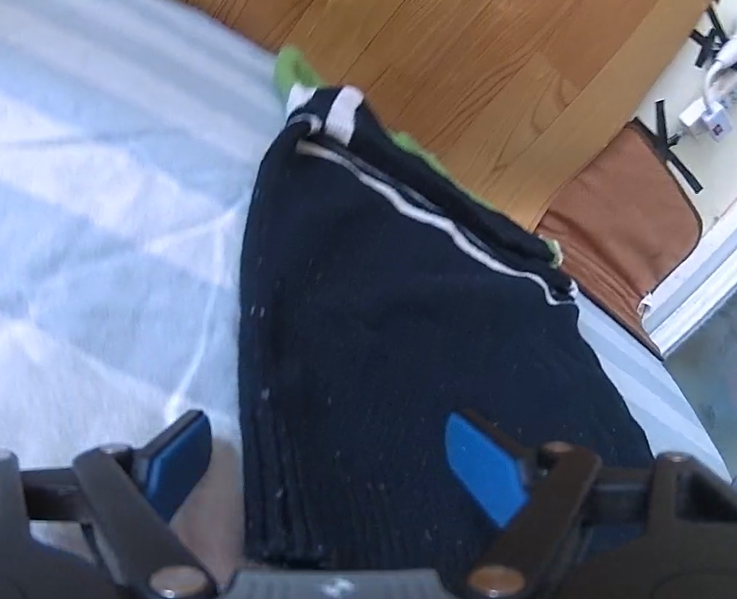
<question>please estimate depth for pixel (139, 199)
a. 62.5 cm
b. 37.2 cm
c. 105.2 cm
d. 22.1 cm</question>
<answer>d.</answer>
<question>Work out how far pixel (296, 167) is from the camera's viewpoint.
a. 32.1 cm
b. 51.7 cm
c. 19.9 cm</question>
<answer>a.</answer>
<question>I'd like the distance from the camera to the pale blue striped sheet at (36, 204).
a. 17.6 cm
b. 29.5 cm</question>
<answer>a.</answer>
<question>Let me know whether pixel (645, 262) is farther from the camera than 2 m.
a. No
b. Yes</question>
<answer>a.</answer>
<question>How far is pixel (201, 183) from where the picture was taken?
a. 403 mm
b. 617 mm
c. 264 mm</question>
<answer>c.</answer>
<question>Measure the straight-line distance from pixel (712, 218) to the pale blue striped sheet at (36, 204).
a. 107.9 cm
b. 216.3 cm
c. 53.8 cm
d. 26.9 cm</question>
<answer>a.</answer>
